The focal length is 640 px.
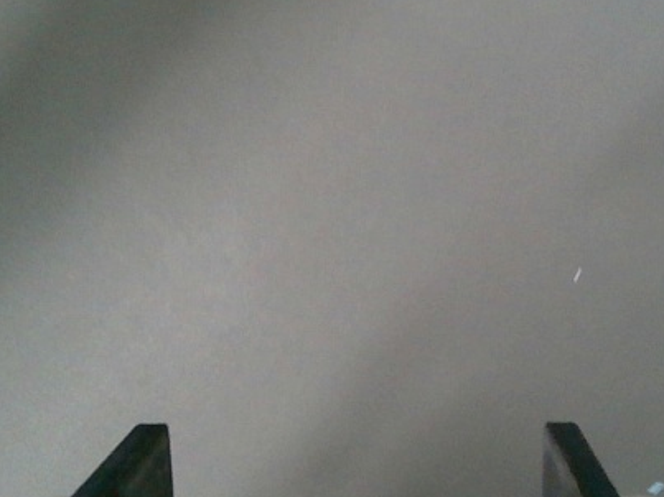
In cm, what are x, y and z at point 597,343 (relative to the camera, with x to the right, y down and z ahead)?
(17.6, 6.3, 41.1)

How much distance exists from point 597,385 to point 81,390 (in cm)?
37.0

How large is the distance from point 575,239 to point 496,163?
7.1 centimetres

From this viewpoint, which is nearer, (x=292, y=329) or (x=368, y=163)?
(x=368, y=163)

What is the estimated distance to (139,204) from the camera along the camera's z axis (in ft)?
1.50

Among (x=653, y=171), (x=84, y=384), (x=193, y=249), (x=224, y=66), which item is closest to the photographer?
(x=653, y=171)

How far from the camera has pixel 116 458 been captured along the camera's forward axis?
138 millimetres

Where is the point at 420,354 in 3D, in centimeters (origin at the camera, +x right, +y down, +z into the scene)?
(6.1, 7.2, 43.6)

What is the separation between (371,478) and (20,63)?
381 millimetres

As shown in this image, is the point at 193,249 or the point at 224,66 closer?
the point at 224,66

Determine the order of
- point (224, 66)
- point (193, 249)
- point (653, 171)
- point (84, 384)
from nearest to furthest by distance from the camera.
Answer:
point (653, 171), point (224, 66), point (193, 249), point (84, 384)

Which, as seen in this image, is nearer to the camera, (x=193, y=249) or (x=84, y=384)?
(x=193, y=249)

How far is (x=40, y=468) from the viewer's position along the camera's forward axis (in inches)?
20.12

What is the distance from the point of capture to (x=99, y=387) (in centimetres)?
48.8

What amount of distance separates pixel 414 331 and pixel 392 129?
5.40 inches

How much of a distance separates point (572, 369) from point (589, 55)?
205 mm

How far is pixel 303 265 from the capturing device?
1.446 feet

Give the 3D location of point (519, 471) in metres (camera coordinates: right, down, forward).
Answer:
(0.130, 0.155, 0.438)

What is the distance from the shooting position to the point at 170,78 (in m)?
0.43

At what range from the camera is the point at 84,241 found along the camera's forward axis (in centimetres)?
46.9

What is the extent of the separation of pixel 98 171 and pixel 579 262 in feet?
1.09

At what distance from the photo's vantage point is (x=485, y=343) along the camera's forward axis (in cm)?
42.6

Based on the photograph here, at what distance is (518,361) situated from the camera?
0.42m
